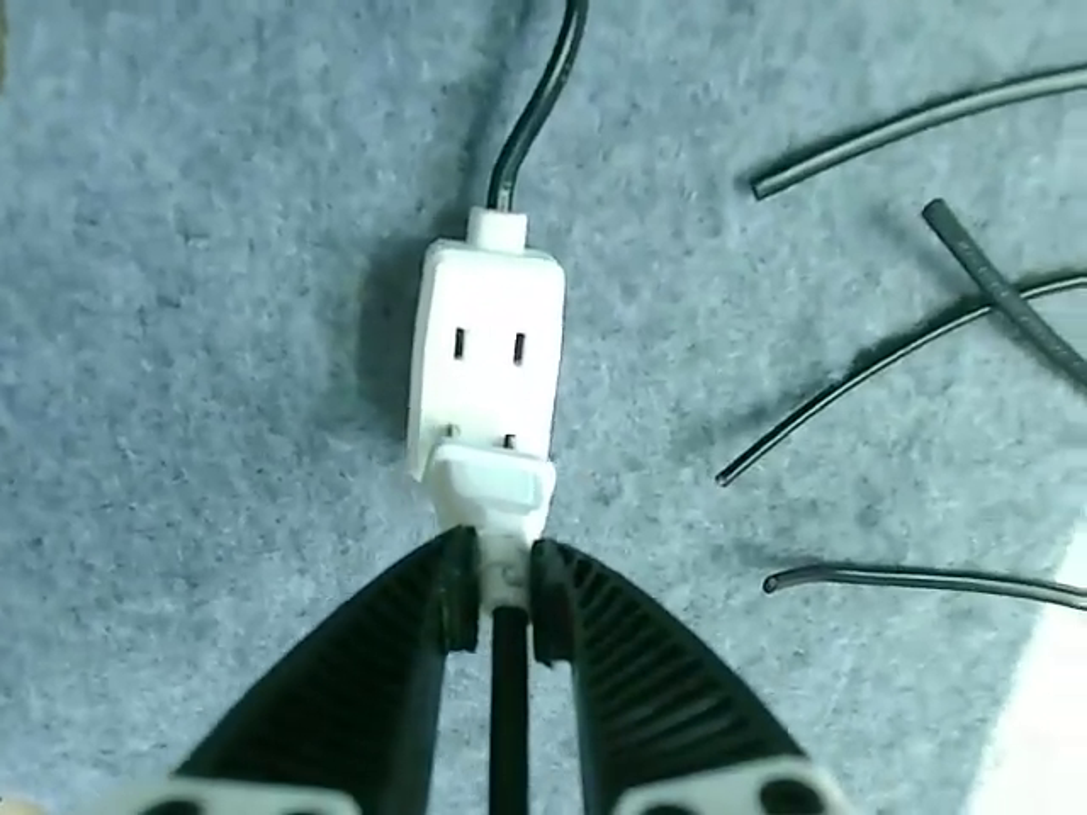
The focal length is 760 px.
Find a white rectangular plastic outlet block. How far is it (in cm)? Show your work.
Pixel: (488, 321)
Edge pixels: (414, 357), (557, 371)
Apparent size = √((557 - 414)² + (371 - 357)²) = 144 px
Physical size ≈ 2.9 cm
Depth = focal length × physical size / apparent size = 760 × 2.9 / 144 = 15.3 cm
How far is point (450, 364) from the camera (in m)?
0.150
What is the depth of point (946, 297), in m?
0.180
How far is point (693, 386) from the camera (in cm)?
17.9
